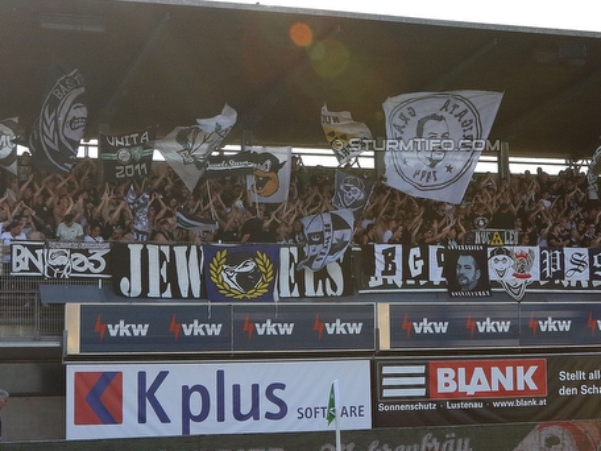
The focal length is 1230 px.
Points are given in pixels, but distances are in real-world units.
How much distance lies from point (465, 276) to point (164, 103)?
31.0 feet

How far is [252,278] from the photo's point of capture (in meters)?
23.8

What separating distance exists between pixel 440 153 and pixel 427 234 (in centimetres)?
201

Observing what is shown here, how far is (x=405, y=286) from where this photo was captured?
24.9m

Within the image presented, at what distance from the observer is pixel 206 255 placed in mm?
23610

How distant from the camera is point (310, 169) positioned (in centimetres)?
3006

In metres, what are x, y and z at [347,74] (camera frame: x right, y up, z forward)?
(1.07, 3.48, 28.30)

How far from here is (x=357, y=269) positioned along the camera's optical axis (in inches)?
971

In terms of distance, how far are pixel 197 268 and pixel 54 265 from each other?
101 inches

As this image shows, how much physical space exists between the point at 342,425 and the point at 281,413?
4.15ft

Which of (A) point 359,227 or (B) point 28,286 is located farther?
(A) point 359,227

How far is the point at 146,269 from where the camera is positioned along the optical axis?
76.4 feet

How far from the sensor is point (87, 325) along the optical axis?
72.3 feet

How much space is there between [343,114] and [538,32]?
18.4 feet

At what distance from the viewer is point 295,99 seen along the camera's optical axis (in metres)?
29.9

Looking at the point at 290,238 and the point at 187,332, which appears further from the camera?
the point at 290,238

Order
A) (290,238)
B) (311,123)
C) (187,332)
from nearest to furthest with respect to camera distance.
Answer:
(187,332) < (290,238) < (311,123)

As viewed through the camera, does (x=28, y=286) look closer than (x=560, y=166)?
Yes

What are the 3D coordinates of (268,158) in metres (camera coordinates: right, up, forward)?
(-0.72, 1.50, 27.76)

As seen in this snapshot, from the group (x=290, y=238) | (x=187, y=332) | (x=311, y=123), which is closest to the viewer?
(x=187, y=332)

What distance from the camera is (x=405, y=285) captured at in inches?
982

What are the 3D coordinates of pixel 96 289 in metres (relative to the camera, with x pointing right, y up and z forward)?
(-3.69, -1.15, 23.05)

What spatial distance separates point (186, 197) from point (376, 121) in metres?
6.78
